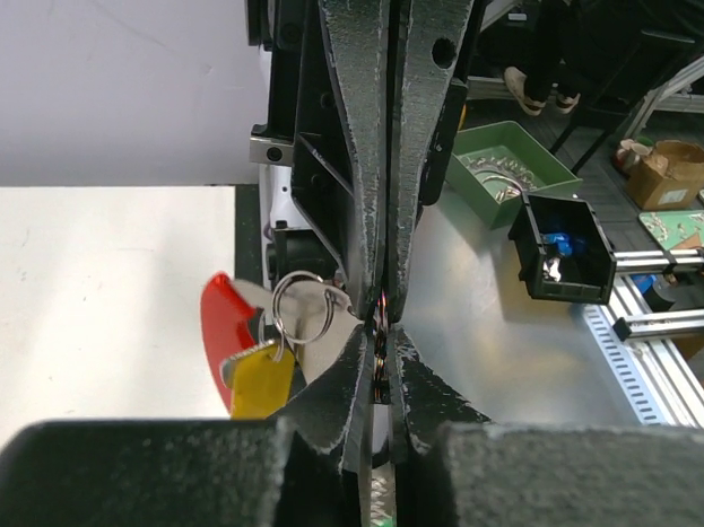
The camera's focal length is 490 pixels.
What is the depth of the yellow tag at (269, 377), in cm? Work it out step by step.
True span ≈ 2.4 cm
Edge pixels: (229, 387), (292, 373)
Apparent span = √((292 - 229)² + (387 - 373)²) = 65 px
Depth = focal length · true span / apparent span = 490 · 2.4 / 65 = 18.1 cm
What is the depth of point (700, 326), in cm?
74.2
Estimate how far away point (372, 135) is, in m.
0.14
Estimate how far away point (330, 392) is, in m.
0.09
